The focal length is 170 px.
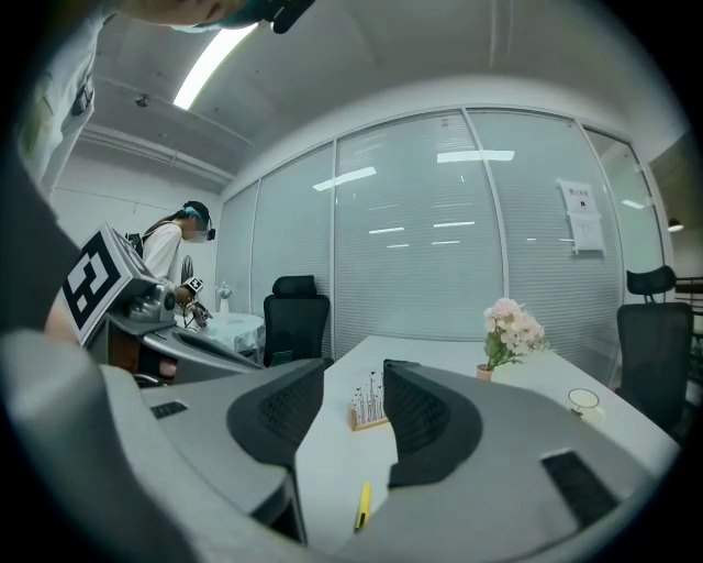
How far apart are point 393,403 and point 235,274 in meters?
2.461

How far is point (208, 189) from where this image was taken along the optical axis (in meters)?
2.216

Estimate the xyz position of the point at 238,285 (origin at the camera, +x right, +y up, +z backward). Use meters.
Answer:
(-1.473, -0.078, -1.903)

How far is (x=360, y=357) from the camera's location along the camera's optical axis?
2.381 ft

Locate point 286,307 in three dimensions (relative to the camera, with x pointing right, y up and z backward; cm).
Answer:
(-51.1, -21.6, -121.4)

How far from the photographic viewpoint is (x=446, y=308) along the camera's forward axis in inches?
34.83

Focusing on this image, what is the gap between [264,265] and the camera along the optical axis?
1.640 metres

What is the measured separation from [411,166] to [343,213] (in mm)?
601

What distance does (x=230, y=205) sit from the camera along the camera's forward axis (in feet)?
7.219

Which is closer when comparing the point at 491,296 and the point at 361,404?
the point at 361,404

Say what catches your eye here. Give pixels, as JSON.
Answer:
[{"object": "slim yellow utility knife", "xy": [363, 505]}]

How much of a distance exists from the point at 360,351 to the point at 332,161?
1.512 meters

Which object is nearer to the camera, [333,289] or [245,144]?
[333,289]

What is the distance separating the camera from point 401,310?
1.004 meters

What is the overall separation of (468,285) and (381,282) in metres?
0.527

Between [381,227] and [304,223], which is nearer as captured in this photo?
[381,227]

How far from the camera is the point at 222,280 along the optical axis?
2170 mm

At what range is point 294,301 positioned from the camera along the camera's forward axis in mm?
1217
